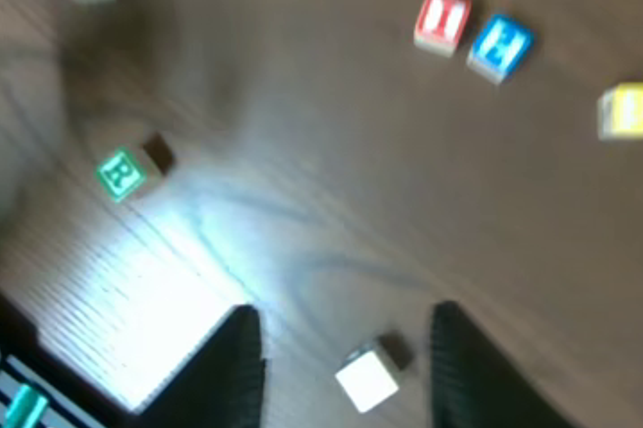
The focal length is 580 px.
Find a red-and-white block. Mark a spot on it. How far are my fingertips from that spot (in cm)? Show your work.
Where the fingertips would meet: pixel (337, 346), depth ~ 9.5 cm
Red-and-white block: pixel (441, 22), depth ~ 39.4 cm
Ahead = object depth - fingertip depth = 39.4 - 9.5 = 29.9 cm
Right of the fingertips ~ 7.0 cm
Down from the fingertips ~ -11.0 cm
Straight-line distance = sqrt(ahead**2 + right**2 + down**2) = sqrt(29.9**2 + 7.0**2 + (-11.0)**2) = 32.6 cm
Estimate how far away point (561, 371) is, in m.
0.395
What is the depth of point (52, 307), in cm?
44.9
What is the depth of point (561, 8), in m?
0.413
